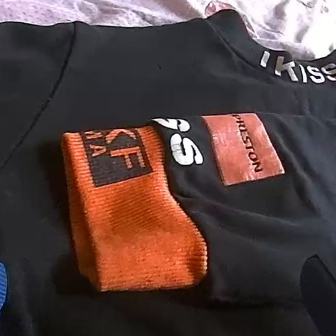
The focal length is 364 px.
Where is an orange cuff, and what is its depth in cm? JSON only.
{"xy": [131, 225], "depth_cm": 16.2}
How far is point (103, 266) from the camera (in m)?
0.14
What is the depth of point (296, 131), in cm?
23.0
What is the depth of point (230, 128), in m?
0.21
